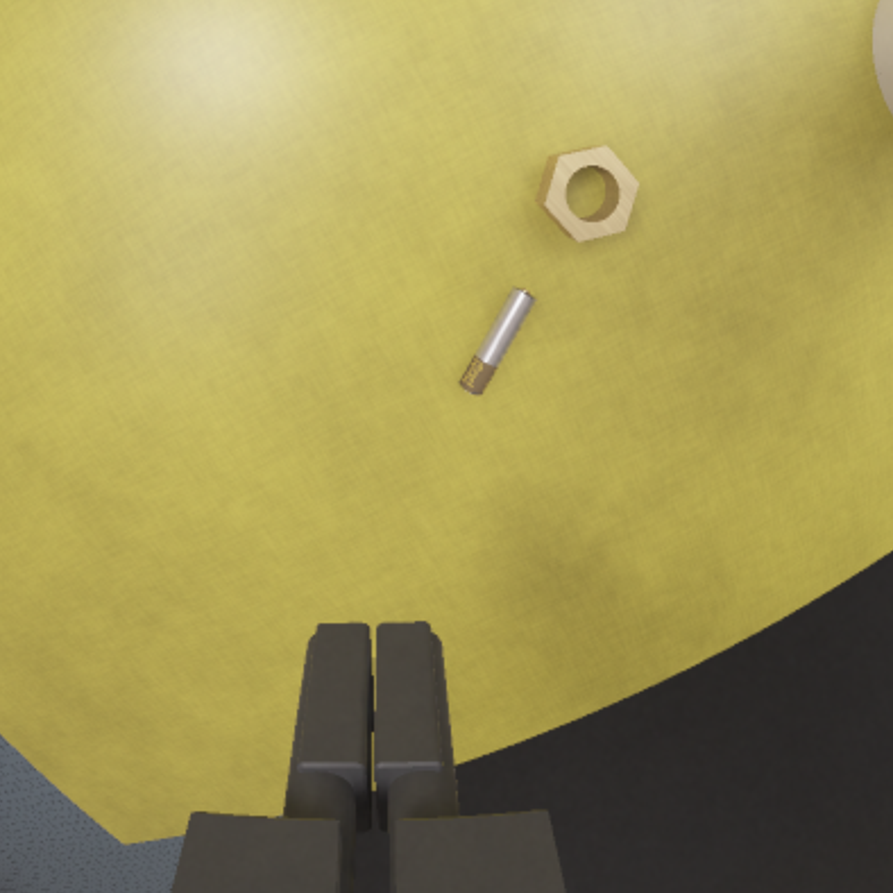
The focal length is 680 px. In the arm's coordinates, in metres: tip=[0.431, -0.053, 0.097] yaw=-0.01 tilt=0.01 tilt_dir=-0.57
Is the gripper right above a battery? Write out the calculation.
Battery: pixel (497, 341)
Spot straight below the gripper: (379, 381)
Error right in the picture ≈ 0.045 m
Error up in the picture ≈ 0.018 m
Picture right, in the arm's axes = (cos(yaw), sin(yaw)) = (cos(-0.01), sin(-0.01)) = (1.000, -0.010)
Picture up, in the arm's axes = (-sin(yaw), cos(yaw)) = (0.010, 1.000)
Move = error right × picture right + error up × picture up = 0.045 × (1.000, -0.010) + 0.018 × (0.010, 1.000) = (0.045, 0.018) m
New position = tip + move = (0.431, -0.053) + (0.045, 0.018) = (0.476, -0.035) m
Length of the move = √(0.045² + 0.018²) = 0.048 m
Lined up (within 0.02 m)? 0.048 ≥ 0.02, so no
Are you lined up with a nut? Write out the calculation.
Nut: pixel (610, 205)
Spot straight below the gripper: (379, 381)
Error right in the picture ≈ 0.087 m
Error up in the picture ≈ 0.071 m
Picture right, in the arm's axes = (cos(yaw), sin(yaw)) = (cos(-0.01), sin(-0.01)) = (1.000, -0.010)
Picture up, in the arm's axes = (-sin(yaw), cos(yaw)) = (0.010, 1.000)
Move = error right × picture right + error up × picture up = 0.087 × (1.000, -0.010) + 0.071 × (0.010, 1.000) = (0.088, 0.070) m
New position = tip + move = (0.431, -0.053) + (0.088, 0.070) = (0.519, 0.017) m
Length of the move = √(0.088² + 0.070²) = 0.112 m
Lined up (within 0.02 m)? 0.112 ≥ 0.02, so no
